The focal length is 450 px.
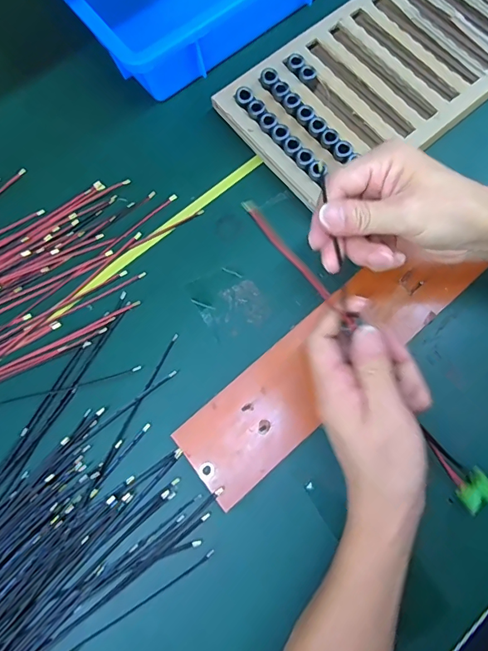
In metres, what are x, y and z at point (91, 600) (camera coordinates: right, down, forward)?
(-0.107, 0.192, 0.382)

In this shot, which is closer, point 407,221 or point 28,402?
point 407,221

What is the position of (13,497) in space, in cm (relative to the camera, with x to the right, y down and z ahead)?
(-17.2, 12.5, 39.4)

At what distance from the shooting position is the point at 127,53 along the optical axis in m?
0.37

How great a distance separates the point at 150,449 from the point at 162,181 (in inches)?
9.52

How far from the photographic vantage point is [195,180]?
0.43 m

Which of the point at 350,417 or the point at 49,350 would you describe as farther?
the point at 49,350

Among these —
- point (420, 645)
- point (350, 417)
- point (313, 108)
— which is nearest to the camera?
point (350, 417)

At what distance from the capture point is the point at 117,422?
401mm

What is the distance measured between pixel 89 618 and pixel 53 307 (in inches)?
9.31

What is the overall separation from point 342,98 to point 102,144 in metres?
0.25

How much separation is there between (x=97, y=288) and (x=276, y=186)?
19.0 cm

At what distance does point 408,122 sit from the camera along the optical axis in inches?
15.21

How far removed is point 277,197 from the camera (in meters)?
0.41

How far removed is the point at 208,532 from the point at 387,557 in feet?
0.45

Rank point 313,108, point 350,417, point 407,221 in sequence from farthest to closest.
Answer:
1. point 313,108
2. point 350,417
3. point 407,221

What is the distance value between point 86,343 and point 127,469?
10.9cm

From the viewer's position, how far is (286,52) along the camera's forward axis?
40.9 centimetres

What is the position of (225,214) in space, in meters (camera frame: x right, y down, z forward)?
(-0.016, -0.108, 0.417)

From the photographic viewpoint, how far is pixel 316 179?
0.38m

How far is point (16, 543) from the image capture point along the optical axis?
39.0 cm

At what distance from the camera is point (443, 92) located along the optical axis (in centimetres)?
39.2
